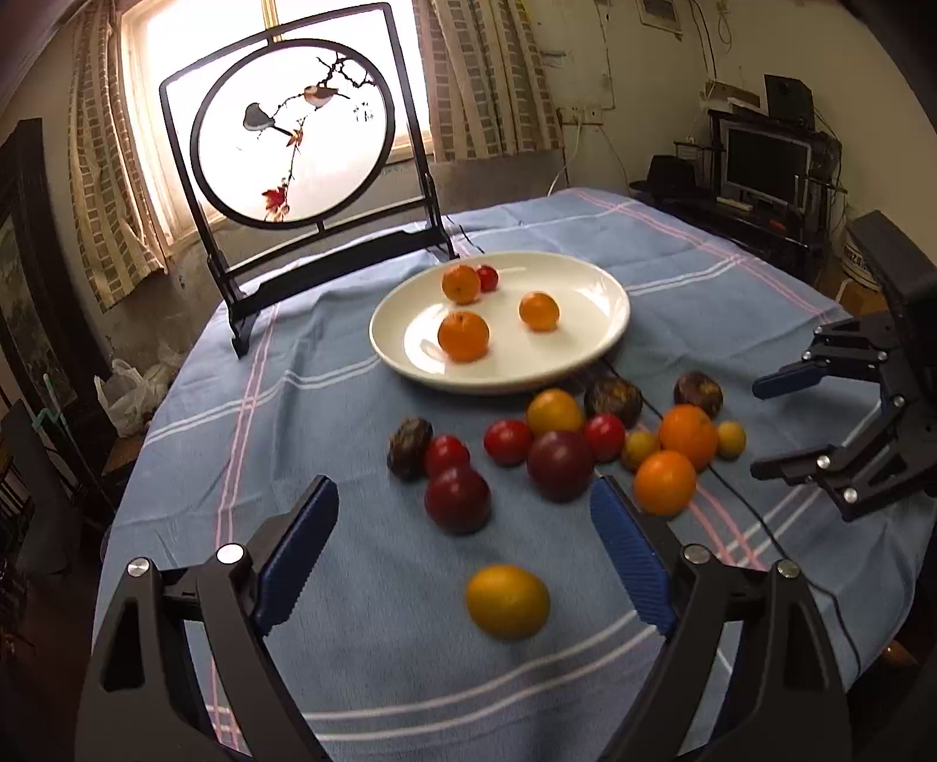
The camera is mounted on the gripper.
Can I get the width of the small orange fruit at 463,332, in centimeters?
About 4.4 cm across.
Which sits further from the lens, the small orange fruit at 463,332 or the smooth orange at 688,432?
That would be the small orange fruit.
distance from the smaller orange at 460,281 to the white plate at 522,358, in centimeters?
About 12.6 cm apart.
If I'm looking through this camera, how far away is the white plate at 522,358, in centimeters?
The depth is 31.0 cm.
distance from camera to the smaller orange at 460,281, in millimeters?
It's roughly 381 mm from the lens.
